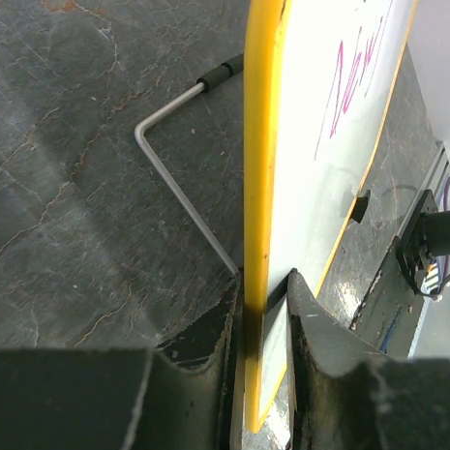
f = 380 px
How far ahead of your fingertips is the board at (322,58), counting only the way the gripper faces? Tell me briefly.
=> 15 millimeters.
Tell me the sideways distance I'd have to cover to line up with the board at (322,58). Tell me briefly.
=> That's 15 millimeters to the right.
